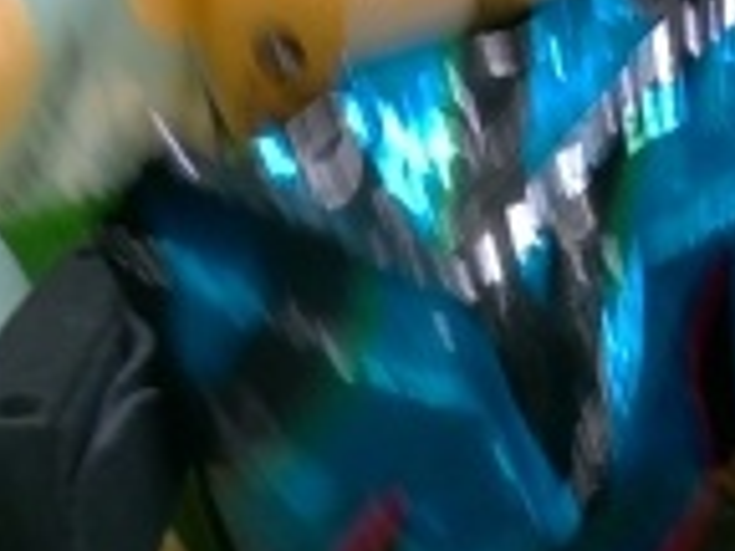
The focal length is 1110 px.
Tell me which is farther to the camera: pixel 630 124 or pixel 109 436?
pixel 630 124

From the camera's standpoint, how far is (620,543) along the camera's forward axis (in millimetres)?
106

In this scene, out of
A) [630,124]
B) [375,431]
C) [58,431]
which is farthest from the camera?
[630,124]

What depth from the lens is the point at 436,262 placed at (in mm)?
98

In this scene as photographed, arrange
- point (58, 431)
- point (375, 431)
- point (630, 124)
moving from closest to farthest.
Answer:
point (58, 431), point (375, 431), point (630, 124)

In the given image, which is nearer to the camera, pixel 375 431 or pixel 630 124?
pixel 375 431

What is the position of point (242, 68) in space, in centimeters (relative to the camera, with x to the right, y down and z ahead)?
(-2.4, -4.0, 21.0)

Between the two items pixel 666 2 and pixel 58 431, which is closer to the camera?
pixel 58 431

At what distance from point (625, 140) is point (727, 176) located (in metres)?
0.011

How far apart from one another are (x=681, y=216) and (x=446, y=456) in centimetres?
3.5

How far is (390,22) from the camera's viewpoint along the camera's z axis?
207 mm

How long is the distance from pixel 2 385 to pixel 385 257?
0.111ft

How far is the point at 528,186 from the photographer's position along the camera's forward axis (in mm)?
109

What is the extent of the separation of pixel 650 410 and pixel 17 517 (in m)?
0.058

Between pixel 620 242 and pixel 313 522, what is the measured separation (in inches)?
1.54

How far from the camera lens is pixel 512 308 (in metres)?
0.099

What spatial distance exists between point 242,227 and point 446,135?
26 mm

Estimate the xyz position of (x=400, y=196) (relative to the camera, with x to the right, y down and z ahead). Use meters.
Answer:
(0.003, -0.008, 0.105)

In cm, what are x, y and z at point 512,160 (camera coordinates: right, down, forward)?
(1.5, -1.2, 11.2)

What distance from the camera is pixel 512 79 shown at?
0.123m

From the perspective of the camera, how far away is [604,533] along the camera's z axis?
0.344 ft

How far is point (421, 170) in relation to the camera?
0.358 ft

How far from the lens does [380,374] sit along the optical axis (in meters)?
0.095
